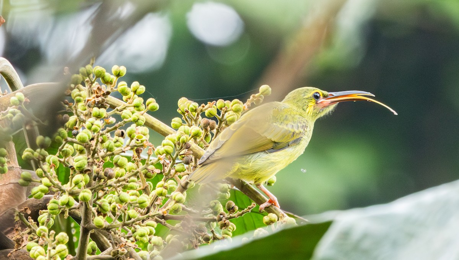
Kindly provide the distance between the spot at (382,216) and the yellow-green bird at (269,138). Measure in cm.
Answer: Best guess: 28.7 centimeters.
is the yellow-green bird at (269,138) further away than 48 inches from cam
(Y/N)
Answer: N
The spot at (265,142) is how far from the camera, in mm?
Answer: Roughly 529 millimeters.
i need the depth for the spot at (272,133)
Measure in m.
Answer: That's 0.537 meters.
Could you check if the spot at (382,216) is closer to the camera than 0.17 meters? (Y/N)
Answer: N
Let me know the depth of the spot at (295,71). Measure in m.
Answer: I'd say 0.253 meters.
